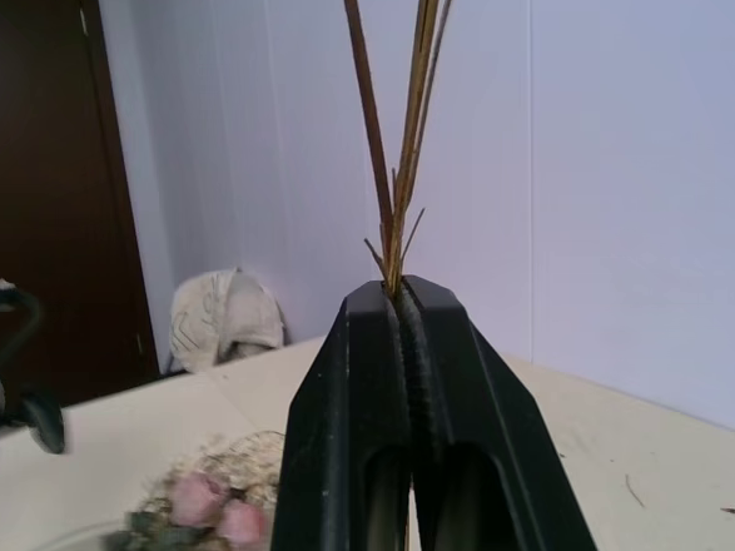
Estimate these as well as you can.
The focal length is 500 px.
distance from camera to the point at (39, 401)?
30.1 cm

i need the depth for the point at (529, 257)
71.7 cm

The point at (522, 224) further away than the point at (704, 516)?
Yes

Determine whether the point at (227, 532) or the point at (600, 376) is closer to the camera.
The point at (227, 532)

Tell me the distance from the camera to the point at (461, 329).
7.3 cm

